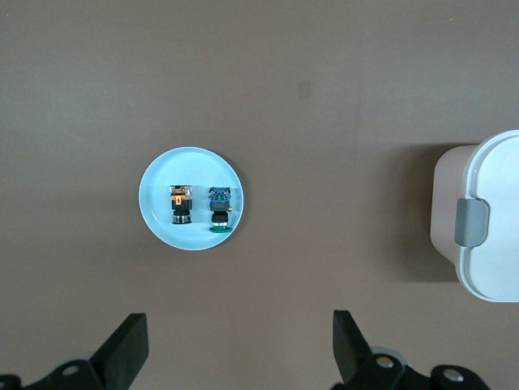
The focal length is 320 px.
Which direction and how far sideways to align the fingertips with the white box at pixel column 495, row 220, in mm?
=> right 318
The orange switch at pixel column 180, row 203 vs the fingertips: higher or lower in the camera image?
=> Higher
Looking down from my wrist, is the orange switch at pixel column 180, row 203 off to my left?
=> Yep
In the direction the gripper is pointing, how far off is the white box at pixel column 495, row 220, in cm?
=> 24.8
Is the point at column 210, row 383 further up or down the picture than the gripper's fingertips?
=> Down
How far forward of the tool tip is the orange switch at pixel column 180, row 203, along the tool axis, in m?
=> 0.371
